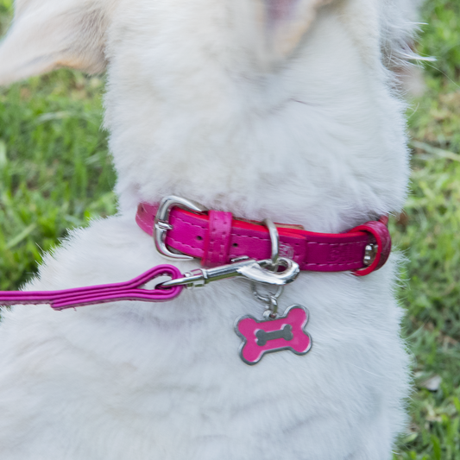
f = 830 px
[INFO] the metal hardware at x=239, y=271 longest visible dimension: 6.2 centimeters
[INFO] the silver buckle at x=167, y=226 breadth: 2.2 centimeters
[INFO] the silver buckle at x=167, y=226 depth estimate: 35.9 centimeters
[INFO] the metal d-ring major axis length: 2.1 centimeters
